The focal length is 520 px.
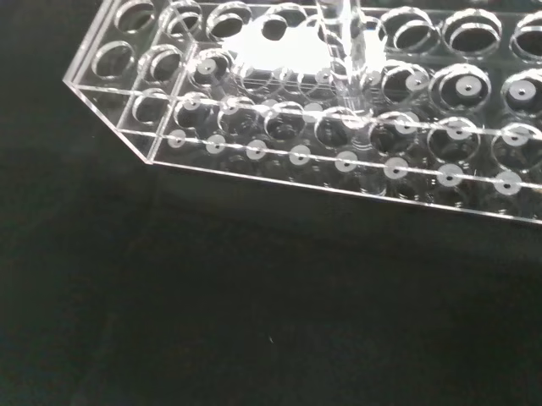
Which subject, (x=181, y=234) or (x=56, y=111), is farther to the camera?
(x=56, y=111)

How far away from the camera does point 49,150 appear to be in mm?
308

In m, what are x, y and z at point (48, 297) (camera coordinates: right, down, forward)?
(-0.115, 0.048, 0.266)

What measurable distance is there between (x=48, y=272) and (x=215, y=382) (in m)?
0.111

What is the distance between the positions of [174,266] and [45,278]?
2.83 inches

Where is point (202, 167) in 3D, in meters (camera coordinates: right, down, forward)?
(-0.038, -0.019, 0.274)

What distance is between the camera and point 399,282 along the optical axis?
224 millimetres

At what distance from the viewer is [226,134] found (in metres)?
0.268

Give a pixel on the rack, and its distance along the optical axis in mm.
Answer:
[127,118], 254 mm

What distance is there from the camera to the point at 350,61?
20.5 centimetres

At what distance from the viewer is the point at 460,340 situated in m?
0.208

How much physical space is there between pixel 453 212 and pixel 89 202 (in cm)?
18.8

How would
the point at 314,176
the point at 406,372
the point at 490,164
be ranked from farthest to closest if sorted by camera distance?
1. the point at 314,176
2. the point at 490,164
3. the point at 406,372

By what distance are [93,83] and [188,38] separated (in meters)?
0.051

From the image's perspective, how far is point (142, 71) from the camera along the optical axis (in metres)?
0.235

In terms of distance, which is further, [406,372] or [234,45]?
[234,45]

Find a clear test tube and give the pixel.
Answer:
(343, 68)

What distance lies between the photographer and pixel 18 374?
0.253 meters

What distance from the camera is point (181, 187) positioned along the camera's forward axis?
10.75 inches
